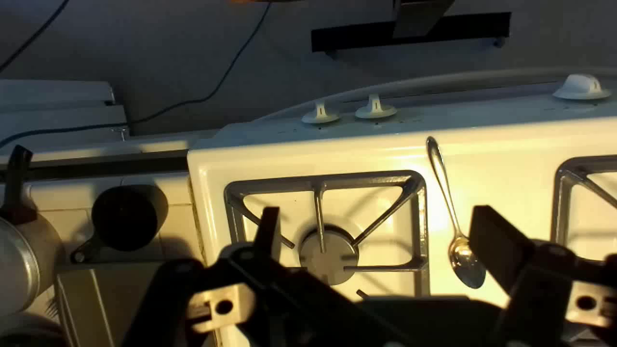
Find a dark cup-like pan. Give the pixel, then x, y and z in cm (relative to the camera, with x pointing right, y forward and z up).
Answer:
(126, 218), at (-25.6, 49.3, -6.0)

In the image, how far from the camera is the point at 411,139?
41.7 centimetres

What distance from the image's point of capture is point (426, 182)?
0.429 m

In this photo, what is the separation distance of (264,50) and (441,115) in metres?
1.003

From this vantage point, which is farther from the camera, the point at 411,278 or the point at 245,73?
the point at 245,73

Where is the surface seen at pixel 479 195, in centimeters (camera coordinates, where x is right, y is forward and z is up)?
(20.3, 42.4, -2.4)

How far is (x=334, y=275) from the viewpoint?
18.89 inches

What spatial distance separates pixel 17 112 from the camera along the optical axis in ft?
3.461

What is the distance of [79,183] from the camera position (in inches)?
20.61

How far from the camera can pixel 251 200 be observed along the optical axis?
498mm

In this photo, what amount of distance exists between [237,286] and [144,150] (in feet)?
1.640

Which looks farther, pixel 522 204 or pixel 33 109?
pixel 33 109

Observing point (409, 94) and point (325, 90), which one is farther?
point (325, 90)

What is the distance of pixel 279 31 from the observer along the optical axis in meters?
1.279

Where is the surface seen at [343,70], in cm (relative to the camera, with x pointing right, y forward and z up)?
(11.9, 126.9, 37.8)

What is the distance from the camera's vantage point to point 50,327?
571 mm

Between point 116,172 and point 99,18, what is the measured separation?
1160 mm

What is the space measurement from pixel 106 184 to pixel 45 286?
178 mm
